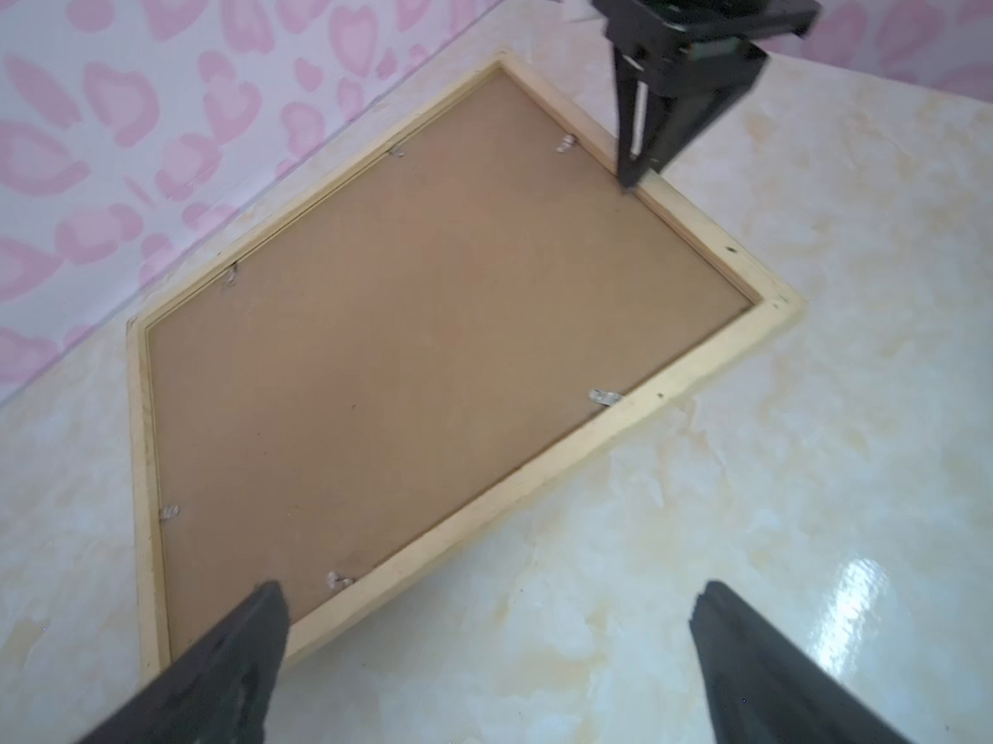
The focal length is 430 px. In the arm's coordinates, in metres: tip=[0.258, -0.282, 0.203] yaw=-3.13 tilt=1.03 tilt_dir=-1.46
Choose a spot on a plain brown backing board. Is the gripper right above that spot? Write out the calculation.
Plain brown backing board: at (398, 351)
Going straight down, the gripper lands at: (536, 629)
Gap right in the picture ≈ -0.082 m
Gap up in the picture ≈ 0.159 m
Picture right, in the arm's axes = (cos(yaw), sin(yaw)) = (cos(-3.13), sin(-3.13)) = (-1.000, -0.012)
Picture up, in the arm's axes = (-sin(yaw), cos(yaw)) = (0.012, -1.000)
Move = gap right × picture right + gap up × picture up = -0.082 × (-1.000, -0.012) + 0.159 × (0.012, -1.000) = (0.084, -0.158) m
New position = tip + move = (0.258, -0.282) + (0.084, -0.158) = (0.342, -0.440) m
Length of the move = √(0.084² + (-0.158)²) = 0.179 m
Lined up (within 0.02 m)? 0.179 ≥ 0.02, so no
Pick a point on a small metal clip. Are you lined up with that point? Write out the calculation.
Small metal clip: at (603, 397)
Going straight down, the gripper lands at: (536, 629)
Gap right in the picture ≈ 0.049 m
Gap up in the picture ≈ 0.102 m
Picture right, in the arm's axes = (cos(yaw), sin(yaw)) = (cos(-3.13), sin(-3.13)) = (-1.000, -0.012)
Picture up, in the arm's axes = (-sin(yaw), cos(yaw)) = (0.012, -1.000)
Move = gap right × picture right + gap up × picture up = 0.049 × (-1.000, -0.012) + 0.102 × (0.012, -1.000) = (-0.048, -0.103) m
New position = tip + move = (0.258, -0.282) + (-0.048, -0.103) = (0.210, -0.385) m
Length of the move = √((-0.048)² + (-0.103)²) = 0.114 m
Lined up (within 0.02 m)? 0.114 ≥ 0.02, so no
